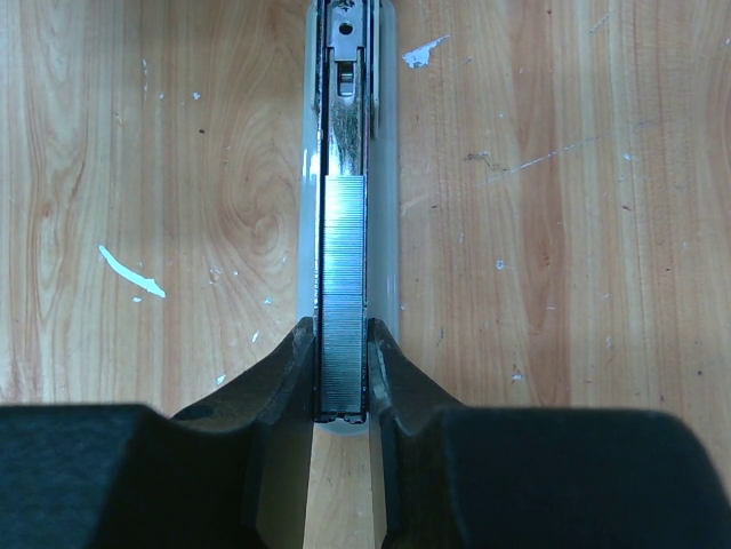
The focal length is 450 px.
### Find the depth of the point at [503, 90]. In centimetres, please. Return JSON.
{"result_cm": 15.7}

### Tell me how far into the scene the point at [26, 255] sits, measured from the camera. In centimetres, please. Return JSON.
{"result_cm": 17.9}

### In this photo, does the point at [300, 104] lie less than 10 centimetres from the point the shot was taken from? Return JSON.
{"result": false}

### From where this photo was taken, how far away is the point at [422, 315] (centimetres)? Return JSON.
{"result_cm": 15.9}

